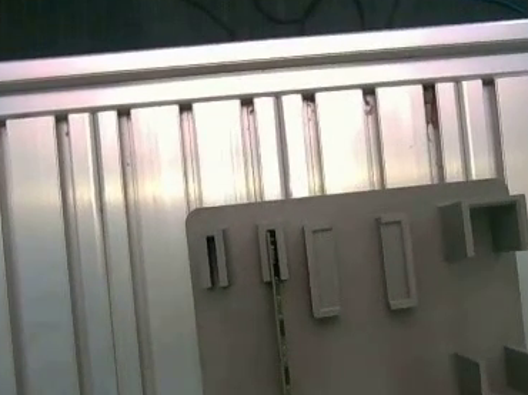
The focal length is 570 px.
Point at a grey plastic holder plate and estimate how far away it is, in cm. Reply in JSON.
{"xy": [400, 291], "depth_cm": 34.9}
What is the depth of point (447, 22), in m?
1.205
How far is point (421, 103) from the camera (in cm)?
36.8
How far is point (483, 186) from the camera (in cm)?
36.3
